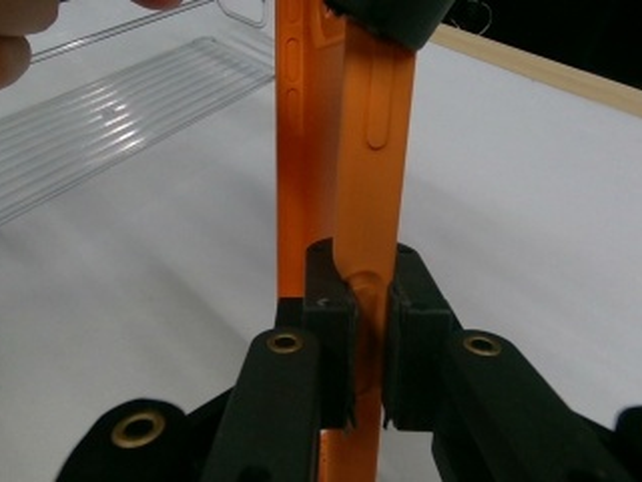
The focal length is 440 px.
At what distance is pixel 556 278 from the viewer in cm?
21.8

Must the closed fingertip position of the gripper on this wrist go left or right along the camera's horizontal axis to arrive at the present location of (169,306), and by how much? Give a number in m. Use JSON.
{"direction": "left", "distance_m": 0.077}

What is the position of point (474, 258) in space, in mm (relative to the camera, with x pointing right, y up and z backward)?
(79, -9, -224)

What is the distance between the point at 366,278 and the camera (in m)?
0.080

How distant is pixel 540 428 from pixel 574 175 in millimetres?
265

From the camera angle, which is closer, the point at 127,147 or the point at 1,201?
the point at 1,201

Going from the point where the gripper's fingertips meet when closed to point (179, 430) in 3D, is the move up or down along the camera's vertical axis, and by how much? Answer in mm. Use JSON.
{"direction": "down", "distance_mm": 18}

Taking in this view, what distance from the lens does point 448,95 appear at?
0.332 metres

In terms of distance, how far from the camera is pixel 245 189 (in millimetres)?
253

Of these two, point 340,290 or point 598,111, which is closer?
point 340,290

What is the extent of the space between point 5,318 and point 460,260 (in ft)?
0.711

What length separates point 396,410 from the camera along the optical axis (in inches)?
3.03

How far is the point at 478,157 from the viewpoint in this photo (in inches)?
11.09

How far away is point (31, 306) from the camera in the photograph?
19.7 cm

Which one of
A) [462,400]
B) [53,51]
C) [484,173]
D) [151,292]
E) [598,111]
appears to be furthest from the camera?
[53,51]

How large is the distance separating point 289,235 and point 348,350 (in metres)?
0.066

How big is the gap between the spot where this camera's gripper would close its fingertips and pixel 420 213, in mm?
142

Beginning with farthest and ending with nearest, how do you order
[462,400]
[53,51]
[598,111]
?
1. [53,51]
2. [598,111]
3. [462,400]

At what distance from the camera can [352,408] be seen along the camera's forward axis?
8.1 centimetres

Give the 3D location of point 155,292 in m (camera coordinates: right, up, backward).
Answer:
(-0.078, -0.024, -0.204)

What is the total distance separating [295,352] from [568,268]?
20.3 cm

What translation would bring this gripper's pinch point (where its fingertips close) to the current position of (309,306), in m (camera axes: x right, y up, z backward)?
(-0.009, -0.004, 0.039)

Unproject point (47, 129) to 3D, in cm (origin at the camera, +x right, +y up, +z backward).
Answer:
(-18.2, 7.4, -28.5)

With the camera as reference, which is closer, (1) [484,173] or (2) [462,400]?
(2) [462,400]

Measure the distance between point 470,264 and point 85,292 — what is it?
0.188 m

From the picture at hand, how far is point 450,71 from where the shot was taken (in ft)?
1.174

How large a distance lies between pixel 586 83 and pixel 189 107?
1.151 ft
